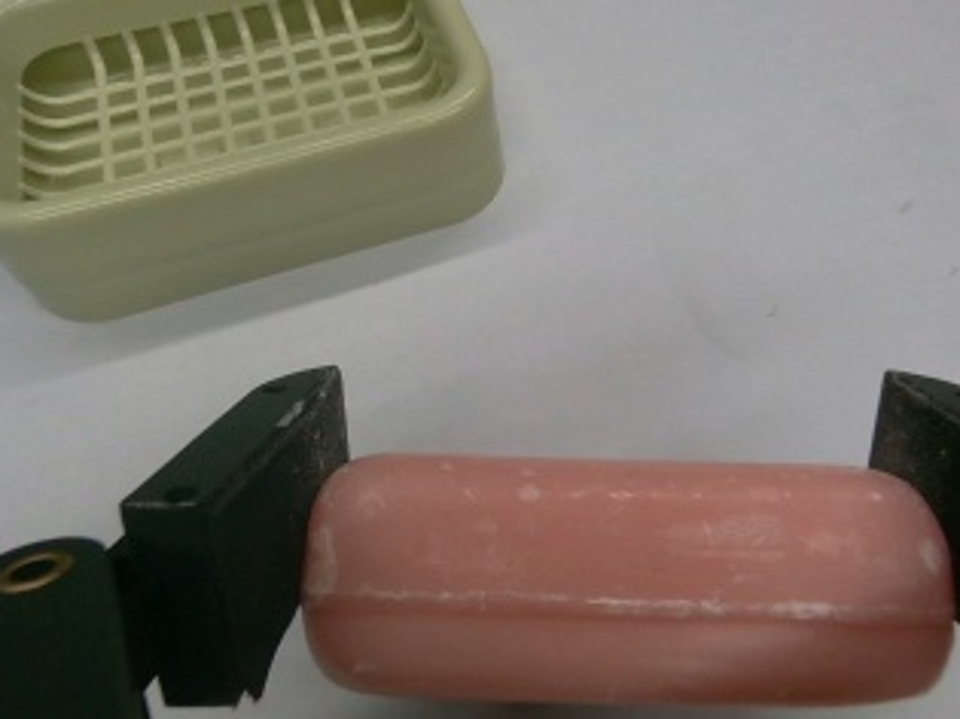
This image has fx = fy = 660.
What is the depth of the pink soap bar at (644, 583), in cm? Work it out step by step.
True size: about 7.4 cm
Endpoints: (306, 573), (949, 592)
Size in pixels = sqrt((949 - 306)^2 + (592 - 573)^2) = 643 px
Depth = focal length * true size / size in pixels = 660 * 7.4 / 643 = 7.6 cm
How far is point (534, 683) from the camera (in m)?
0.07
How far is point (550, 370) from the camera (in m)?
0.15
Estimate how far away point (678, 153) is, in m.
0.19
